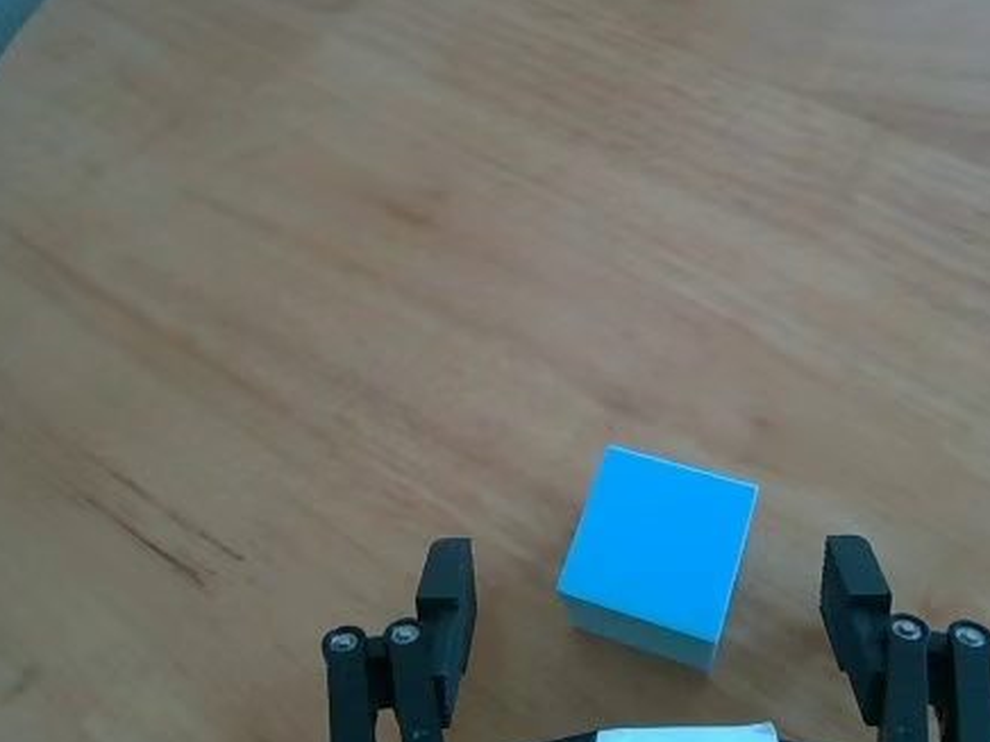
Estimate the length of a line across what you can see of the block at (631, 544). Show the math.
Real size ≈ 3.0 cm
Opposite edges: (576, 526), (733, 578)
Size in pixels = √((733 - 576)² + (578 - 526)²) = 165 px
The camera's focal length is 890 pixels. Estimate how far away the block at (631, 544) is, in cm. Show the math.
Depth = focal length · real size / size in pixels = 890 · 3.0 / 165 = 16.2 cm
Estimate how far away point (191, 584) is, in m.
0.195
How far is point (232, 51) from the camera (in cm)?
28.1
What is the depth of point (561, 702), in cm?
17.8
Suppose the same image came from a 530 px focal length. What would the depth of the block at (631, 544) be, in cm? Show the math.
Depth = focal length · real size / size in pixels = 530 · 3.0 / 165 = 9.6 cm
